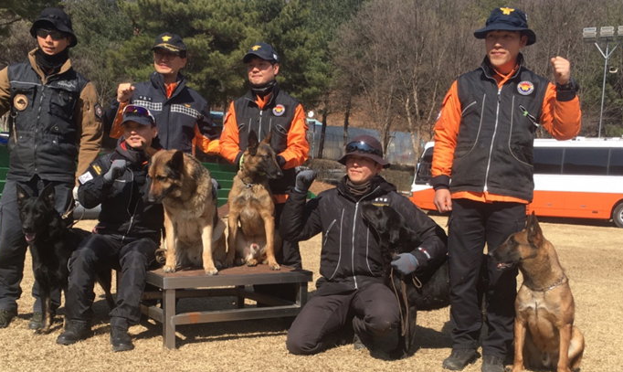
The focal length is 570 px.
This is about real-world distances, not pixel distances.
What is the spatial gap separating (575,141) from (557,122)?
647 inches

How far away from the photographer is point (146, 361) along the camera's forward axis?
383cm

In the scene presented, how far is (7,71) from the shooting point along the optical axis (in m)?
4.57

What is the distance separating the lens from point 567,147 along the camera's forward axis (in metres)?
18.6

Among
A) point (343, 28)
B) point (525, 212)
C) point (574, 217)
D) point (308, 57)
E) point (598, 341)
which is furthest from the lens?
point (343, 28)

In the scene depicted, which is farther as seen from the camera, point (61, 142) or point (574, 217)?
point (574, 217)

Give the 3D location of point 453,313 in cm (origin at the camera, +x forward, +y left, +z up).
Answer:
(400, -99, -89)

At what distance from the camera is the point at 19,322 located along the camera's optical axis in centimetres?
467

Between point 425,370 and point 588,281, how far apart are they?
16.8ft

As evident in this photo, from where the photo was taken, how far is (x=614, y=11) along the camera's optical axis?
103 ft

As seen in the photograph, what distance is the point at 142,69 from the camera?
82.5 ft

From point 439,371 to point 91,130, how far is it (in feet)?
10.7

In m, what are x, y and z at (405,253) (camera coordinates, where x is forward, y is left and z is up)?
(4.03, -0.66, -0.47)

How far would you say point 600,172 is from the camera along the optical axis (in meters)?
17.9

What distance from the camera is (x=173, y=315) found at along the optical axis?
4148 mm

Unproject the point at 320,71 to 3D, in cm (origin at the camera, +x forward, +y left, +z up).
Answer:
(2985, -45, 593)

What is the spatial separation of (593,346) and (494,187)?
181 cm

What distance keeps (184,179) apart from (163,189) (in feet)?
0.70

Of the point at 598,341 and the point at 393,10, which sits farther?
the point at 393,10

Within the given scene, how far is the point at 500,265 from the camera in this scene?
143 inches

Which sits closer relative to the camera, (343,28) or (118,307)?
(118,307)

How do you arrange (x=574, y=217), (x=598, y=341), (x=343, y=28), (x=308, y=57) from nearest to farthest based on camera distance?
1. (x=598, y=341)
2. (x=574, y=217)
3. (x=308, y=57)
4. (x=343, y=28)

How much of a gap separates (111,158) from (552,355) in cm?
350
